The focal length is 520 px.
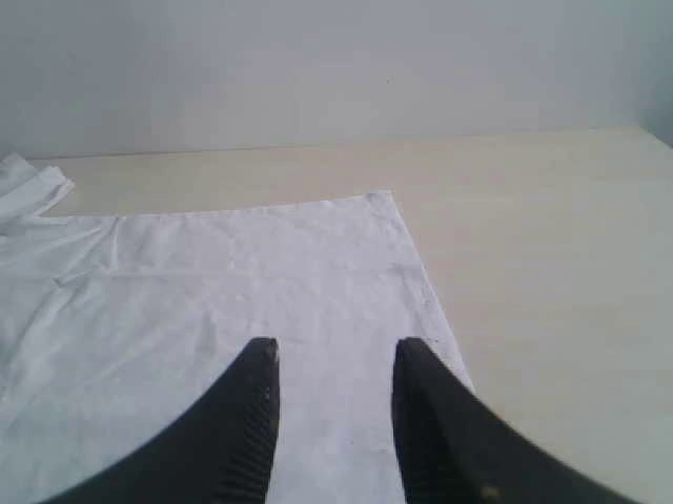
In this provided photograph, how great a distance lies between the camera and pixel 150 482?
0.064 metres

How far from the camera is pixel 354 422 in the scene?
30.7 centimetres

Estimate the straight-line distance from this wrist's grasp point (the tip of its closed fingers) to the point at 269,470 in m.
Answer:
0.025

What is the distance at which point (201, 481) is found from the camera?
0.211 feet

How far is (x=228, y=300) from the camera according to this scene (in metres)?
0.401

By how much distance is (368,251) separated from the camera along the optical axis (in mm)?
447

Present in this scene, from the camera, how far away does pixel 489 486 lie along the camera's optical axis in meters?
0.064

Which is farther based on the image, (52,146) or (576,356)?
(52,146)

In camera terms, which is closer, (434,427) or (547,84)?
(434,427)

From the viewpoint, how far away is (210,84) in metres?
0.578

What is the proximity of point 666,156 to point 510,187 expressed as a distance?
0.622ft

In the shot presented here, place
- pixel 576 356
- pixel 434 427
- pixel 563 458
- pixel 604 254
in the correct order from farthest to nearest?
pixel 604 254
pixel 576 356
pixel 563 458
pixel 434 427

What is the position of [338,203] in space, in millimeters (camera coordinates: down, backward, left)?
(-30, -518, -3)

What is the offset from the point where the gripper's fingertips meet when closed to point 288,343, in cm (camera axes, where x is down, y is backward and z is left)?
(4.5, -24.0, 3.2)

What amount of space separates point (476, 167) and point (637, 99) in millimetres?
223

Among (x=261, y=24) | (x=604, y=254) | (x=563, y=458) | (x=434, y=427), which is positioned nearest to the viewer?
(x=434, y=427)

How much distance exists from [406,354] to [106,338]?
12.68 inches

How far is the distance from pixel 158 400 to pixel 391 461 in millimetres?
148

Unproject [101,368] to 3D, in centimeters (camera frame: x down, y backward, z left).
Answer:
(9.0, -34.9, 15.6)

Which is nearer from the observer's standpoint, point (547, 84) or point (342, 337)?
point (342, 337)

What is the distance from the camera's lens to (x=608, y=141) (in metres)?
0.609

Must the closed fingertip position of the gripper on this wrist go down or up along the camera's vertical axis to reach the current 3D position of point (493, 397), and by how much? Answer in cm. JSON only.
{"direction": "down", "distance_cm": 6.8}

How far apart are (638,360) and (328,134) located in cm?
40.6

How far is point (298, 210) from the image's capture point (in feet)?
1.666

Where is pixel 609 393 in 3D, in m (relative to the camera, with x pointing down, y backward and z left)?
(0.097, -0.317, -0.166)

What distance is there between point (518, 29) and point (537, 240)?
249mm

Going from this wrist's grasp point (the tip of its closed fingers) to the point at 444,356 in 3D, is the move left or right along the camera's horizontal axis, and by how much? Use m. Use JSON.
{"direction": "right", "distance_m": 0.073}
